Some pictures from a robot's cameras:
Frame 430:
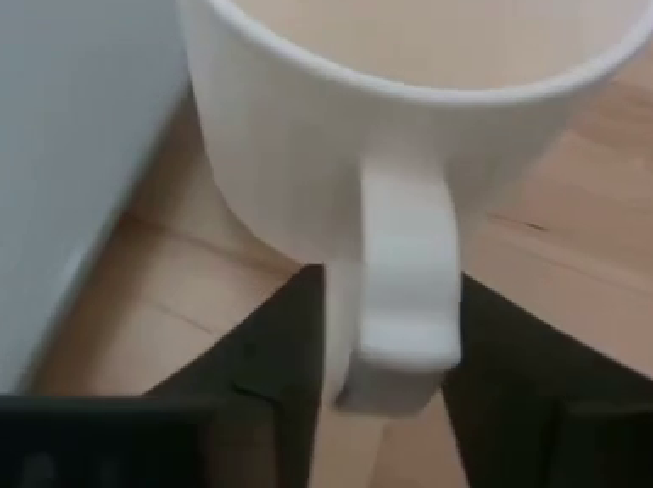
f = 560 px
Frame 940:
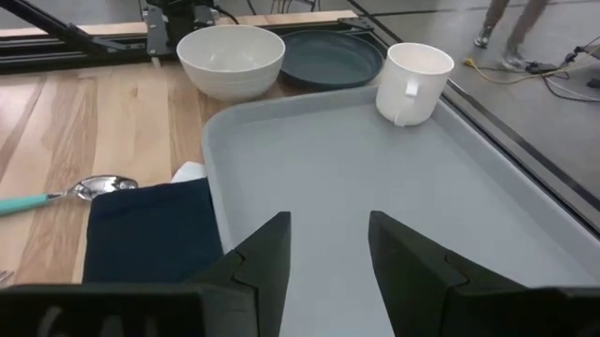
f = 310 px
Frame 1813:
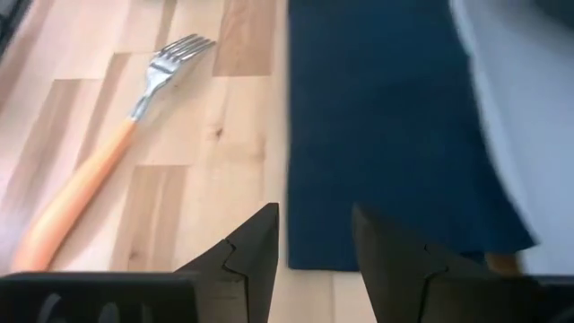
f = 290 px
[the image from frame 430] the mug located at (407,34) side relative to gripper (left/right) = right
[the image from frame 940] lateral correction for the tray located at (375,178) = right
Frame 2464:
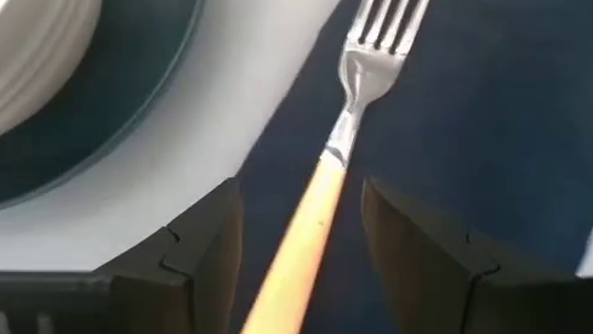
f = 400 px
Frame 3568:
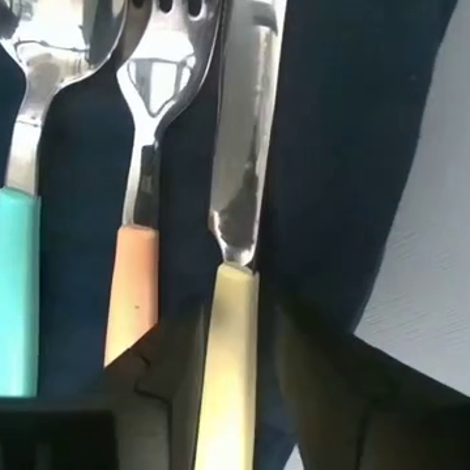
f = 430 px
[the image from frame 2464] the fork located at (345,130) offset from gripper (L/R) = 0.019 meters right
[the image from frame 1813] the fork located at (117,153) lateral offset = 0.126 meters left
